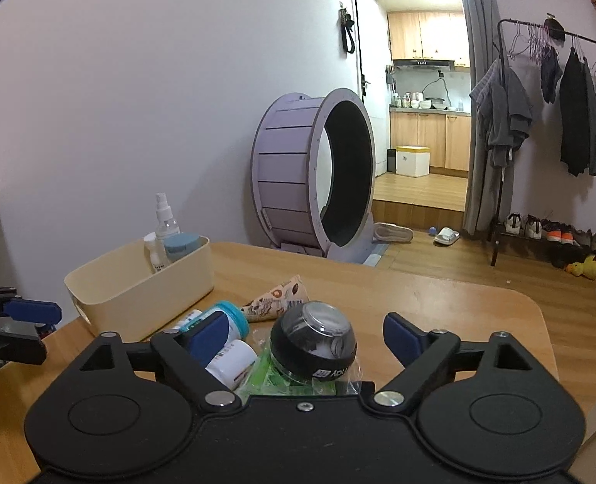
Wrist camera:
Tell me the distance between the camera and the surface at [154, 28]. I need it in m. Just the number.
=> 0.71
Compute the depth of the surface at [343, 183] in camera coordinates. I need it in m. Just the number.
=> 1.73
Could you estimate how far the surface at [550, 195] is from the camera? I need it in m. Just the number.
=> 1.30
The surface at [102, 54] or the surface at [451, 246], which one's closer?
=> surface at [102, 54]
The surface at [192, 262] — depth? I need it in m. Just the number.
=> 0.33
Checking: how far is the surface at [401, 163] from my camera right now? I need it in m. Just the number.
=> 2.96
